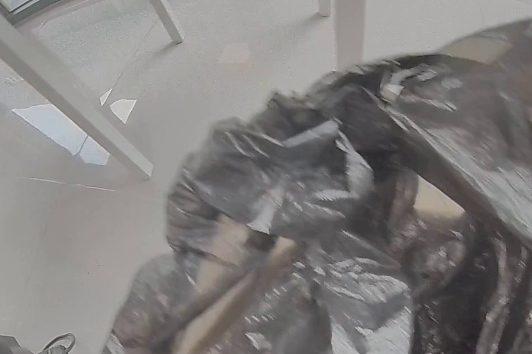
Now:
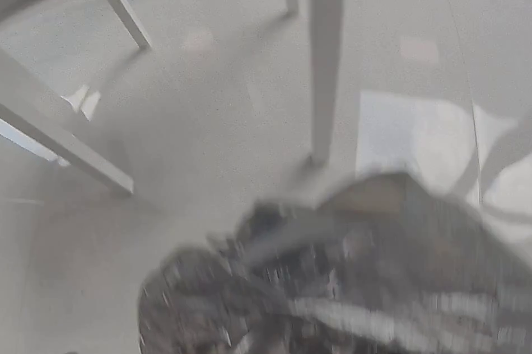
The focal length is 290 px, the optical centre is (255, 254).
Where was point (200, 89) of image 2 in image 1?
[228, 81]
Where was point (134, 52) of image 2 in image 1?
[167, 46]
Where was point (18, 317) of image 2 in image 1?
[22, 293]
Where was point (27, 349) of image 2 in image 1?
[25, 326]
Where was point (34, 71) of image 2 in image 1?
[69, 61]
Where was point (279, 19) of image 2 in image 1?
[310, 19]
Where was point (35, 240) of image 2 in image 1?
[49, 219]
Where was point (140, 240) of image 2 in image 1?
[152, 223]
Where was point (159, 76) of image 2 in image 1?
[189, 68]
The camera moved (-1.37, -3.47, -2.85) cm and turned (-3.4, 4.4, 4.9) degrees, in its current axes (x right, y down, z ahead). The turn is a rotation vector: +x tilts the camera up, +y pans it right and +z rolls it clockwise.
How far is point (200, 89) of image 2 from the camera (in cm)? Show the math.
Same point in image 1: (228, 81)
Lens distortion: too large to triangulate
Depth: about 48.9 cm
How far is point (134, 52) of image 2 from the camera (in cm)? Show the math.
Same point in image 1: (167, 46)
Lens distortion: too large to triangulate
Depth: about 54.9 cm
